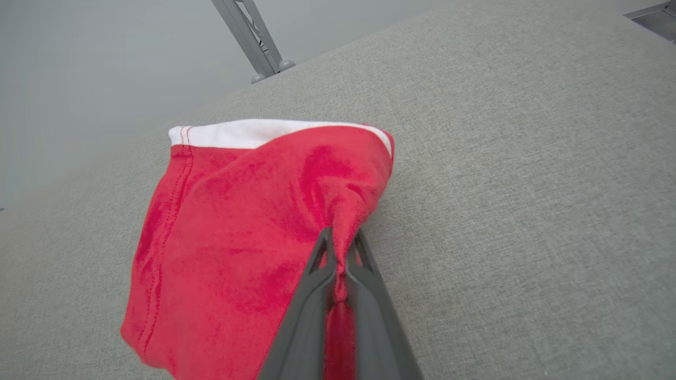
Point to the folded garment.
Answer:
[238,222]

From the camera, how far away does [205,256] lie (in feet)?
0.440

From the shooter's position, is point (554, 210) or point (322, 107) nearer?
point (554, 210)

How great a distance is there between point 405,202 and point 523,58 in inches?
6.52

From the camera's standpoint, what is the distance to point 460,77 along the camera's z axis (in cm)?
22.0

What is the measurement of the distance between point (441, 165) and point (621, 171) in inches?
3.98

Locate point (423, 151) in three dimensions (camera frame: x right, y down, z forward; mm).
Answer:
(64, -43, 192)

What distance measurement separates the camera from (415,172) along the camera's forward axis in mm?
185

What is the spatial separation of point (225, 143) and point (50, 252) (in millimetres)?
315

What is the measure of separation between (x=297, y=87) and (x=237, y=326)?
0.267 m

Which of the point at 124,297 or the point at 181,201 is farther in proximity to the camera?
the point at 124,297

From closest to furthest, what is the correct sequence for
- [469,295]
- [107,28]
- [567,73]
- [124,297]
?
[469,295]
[567,73]
[124,297]
[107,28]

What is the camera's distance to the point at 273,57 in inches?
22.85

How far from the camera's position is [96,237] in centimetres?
27.4

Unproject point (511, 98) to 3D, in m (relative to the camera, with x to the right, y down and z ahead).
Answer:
(0.131, -0.084, 0.192)

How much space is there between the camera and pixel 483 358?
0.411 ft

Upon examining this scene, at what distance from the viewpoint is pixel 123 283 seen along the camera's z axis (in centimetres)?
22.3

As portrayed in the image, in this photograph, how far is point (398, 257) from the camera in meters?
0.160
